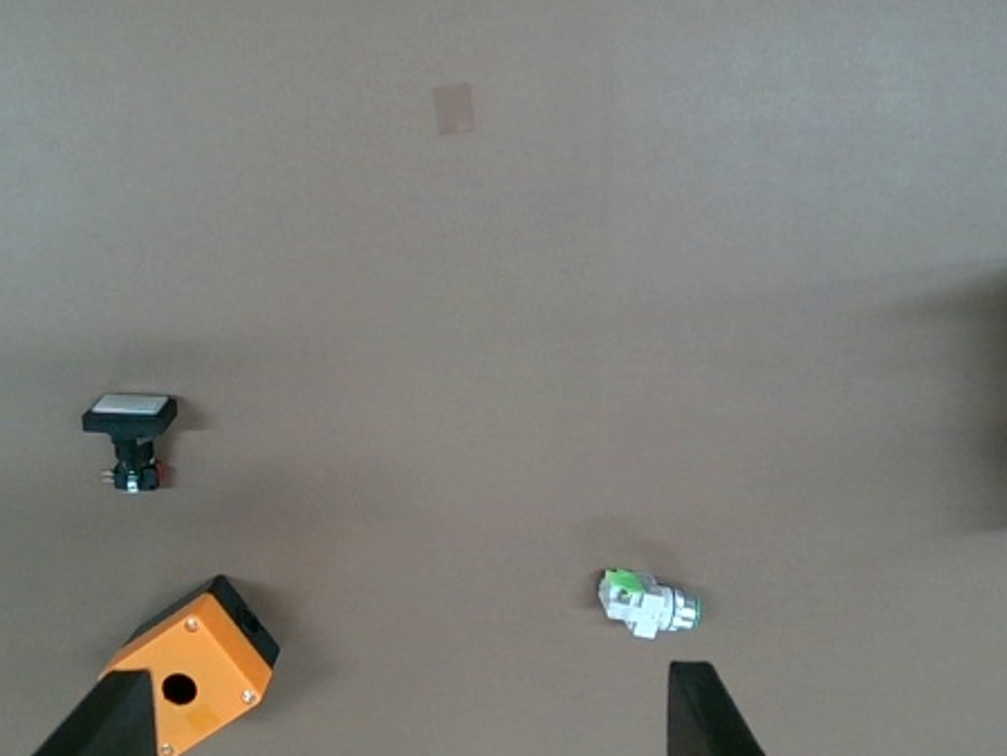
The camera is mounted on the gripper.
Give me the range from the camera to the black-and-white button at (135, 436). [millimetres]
538 mm, roughly.

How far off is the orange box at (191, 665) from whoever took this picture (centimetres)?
Roughly 52.8 cm.

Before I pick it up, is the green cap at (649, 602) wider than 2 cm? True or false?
true

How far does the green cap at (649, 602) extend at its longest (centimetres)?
Probably 6.9 cm.

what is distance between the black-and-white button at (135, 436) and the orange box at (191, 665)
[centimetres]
It's about 14.4 cm.

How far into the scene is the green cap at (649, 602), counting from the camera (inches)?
I'd estimate 22.0 in.

